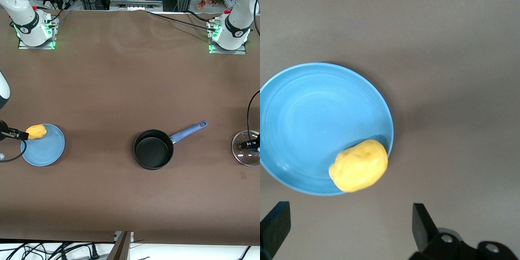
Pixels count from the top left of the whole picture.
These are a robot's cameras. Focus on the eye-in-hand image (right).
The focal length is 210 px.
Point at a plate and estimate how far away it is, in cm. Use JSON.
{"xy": [300, 124], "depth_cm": 30.7}
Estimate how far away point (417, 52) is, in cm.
28.3
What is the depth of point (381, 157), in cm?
28.9
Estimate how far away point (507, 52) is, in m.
0.287
